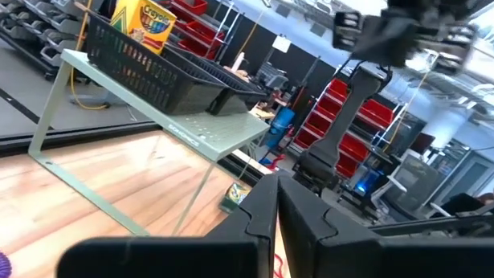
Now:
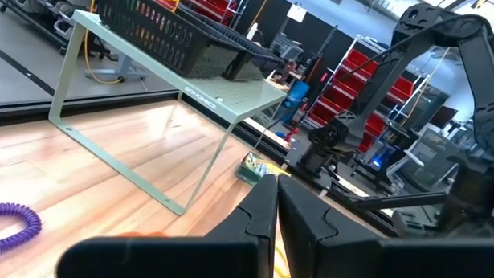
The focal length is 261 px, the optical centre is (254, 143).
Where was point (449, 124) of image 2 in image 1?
[428, 150]
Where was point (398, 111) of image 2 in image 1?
[380, 137]
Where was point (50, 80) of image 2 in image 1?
[32, 106]
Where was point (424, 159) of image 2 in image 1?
[407, 184]
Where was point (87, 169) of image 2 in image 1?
[65, 205]
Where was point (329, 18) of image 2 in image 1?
[312, 49]
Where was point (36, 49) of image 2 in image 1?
[20, 74]
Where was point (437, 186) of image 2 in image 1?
[420, 210]
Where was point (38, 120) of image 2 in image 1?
[16, 154]
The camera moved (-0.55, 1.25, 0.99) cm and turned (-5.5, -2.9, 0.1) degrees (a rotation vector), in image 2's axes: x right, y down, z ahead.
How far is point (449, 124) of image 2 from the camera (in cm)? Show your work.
Same point in image 1: (428, 150)
Lens distortion: small
Without the rotation = (428, 150) rotated by (5.5, 2.9, -0.1) degrees = (448, 124)
Shift in x = 448 - 449 = -1 px, too small to triangulate
Depth ≈ 336.4 cm
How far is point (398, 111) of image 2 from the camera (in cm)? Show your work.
Same point in image 1: (380, 137)
Lens distortion: small
Without the rotation = (380, 137) rotated by (5.5, 2.9, -0.1) degrees = (398, 111)
Shift in x = 398 - 398 = 0 px, too small to triangulate
Depth ≈ 372.1 cm
